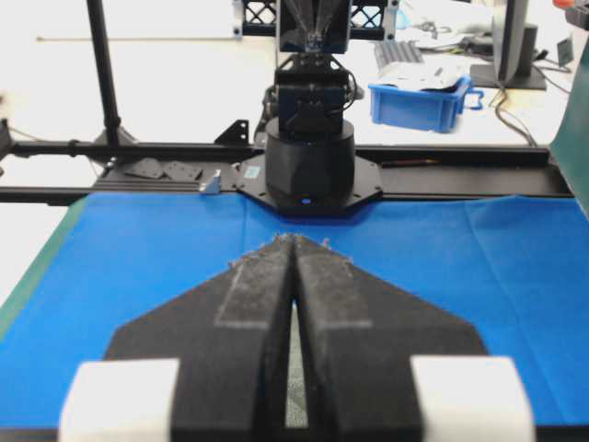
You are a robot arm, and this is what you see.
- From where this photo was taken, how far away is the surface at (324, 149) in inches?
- Approximately 29.3 inches.
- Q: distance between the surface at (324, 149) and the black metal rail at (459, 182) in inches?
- Approximately 9.0 inches.
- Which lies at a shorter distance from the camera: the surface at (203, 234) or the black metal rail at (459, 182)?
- The surface at (203, 234).
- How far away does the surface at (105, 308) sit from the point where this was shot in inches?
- Approximately 23.7 inches.
